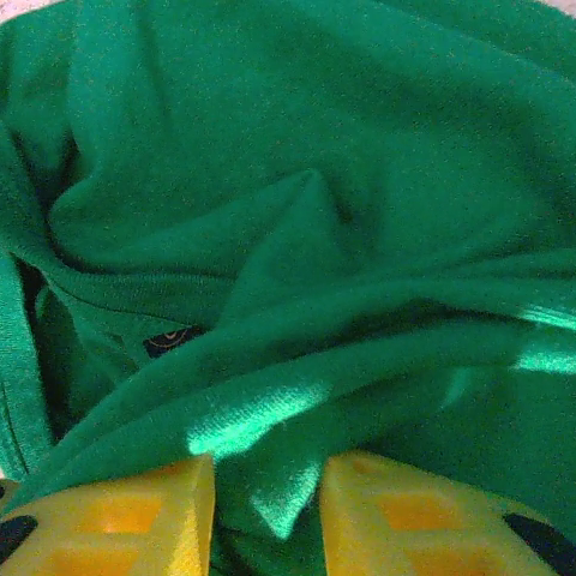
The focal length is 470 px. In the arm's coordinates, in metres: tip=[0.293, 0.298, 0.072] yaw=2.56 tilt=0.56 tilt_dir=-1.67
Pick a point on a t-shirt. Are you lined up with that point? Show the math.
T-shirt: pixel (274, 237)
Going straight down, the gripper lands at: (265, 467)
Offset right in the picture ≈ 0.000 m
Offset up in the picture ≈ 0.048 m
Picture right, in the arm's axes = (cos(yaw), sin(yaw)) = (cos(2.56), sin(2.56)) = (-0.836, 0.549)
Picture up, in the arm's axes = (-sin(yaw), cos(yaw)) = (-0.549, -0.836)
Move = offset right × picture right + offset up × picture up = 0.000 × (-0.836, 0.549) + 0.048 × (-0.549, -0.836) = (-0.026, -0.040) m
Goal = tip + move = (0.293, 0.298) + (-0.026, -0.040) = (0.267, 0.258) m
Length of the move = √((-0.026)² + (-0.040)²) = 0.048 m
Lined up (within 0.02 m)? 0.048 ≥ 0.02, so no
